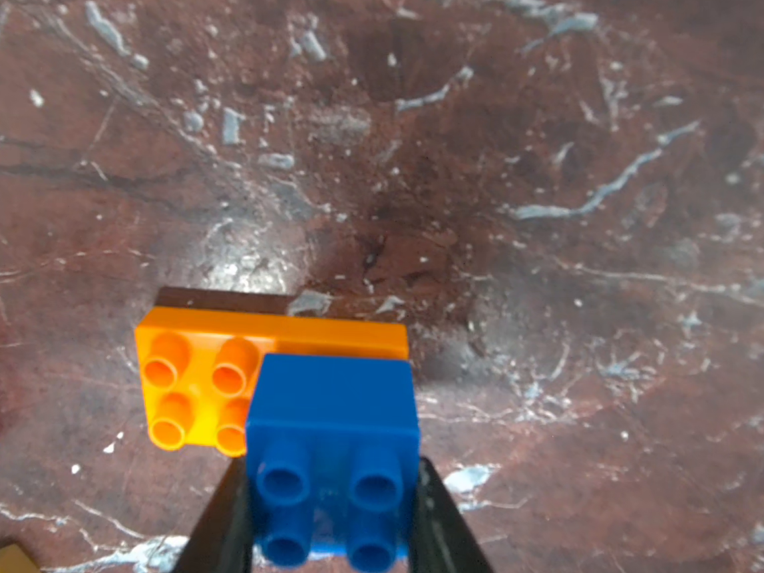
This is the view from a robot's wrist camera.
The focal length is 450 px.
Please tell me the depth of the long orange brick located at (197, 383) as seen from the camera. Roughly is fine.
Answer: 11 cm
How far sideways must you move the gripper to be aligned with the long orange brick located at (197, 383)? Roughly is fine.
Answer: left by 3 cm
